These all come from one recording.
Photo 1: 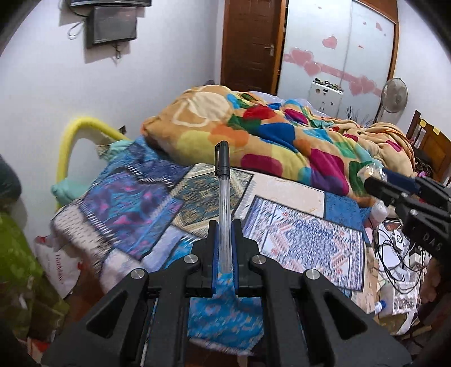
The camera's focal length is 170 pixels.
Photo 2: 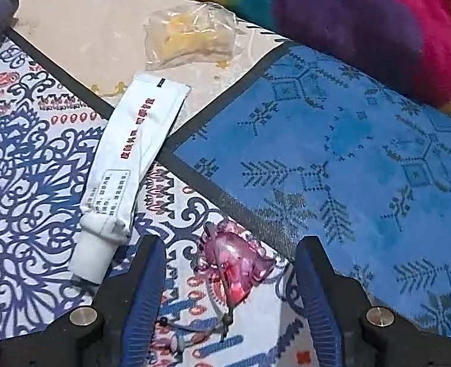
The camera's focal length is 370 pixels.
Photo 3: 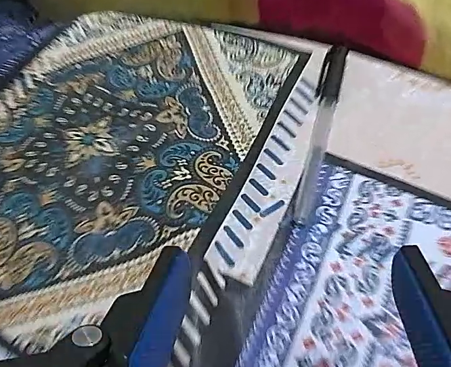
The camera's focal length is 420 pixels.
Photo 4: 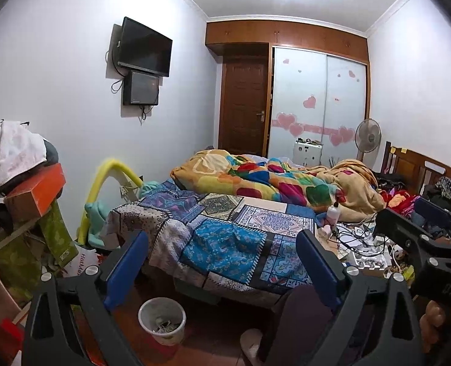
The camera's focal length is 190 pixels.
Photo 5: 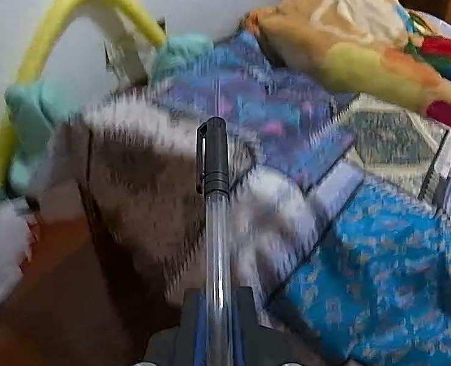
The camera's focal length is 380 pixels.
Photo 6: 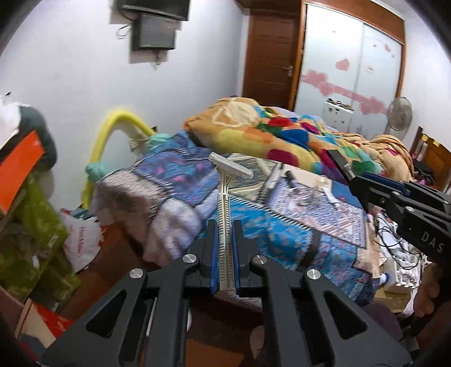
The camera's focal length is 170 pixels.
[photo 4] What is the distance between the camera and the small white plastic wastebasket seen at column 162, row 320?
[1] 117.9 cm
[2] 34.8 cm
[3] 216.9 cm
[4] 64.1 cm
[4]

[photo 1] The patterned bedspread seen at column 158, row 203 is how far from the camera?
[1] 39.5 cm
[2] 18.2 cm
[1]

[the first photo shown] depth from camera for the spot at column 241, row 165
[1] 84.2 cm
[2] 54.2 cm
[2]

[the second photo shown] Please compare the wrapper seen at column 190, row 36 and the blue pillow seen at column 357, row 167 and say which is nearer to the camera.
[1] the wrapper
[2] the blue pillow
[2]

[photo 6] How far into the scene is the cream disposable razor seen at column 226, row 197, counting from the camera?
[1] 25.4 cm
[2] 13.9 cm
[2]

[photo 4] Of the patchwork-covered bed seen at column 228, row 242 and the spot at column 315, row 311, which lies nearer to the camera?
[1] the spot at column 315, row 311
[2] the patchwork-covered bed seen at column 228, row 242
[1]

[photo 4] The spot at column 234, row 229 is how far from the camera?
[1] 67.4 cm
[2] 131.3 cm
[1]

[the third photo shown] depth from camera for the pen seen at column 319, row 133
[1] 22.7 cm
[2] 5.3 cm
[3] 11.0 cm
[1]

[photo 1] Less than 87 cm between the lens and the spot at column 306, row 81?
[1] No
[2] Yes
[1]

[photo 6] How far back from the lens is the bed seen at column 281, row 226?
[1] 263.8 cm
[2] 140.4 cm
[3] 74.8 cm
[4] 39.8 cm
[4]

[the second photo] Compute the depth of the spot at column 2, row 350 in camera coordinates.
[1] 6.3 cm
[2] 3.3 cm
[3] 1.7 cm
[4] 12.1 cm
[1]

